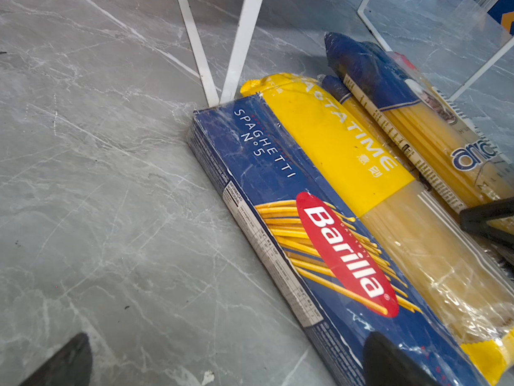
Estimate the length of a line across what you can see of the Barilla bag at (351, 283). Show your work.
Real span ≈ 7.4 cm
Endpoints: (300, 323), (388, 256)
Apparent span = √((388 - 300)² + (323 - 256)²) = 111 px
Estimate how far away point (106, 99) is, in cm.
24.5
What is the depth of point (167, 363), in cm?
16.0
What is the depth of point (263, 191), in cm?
19.4
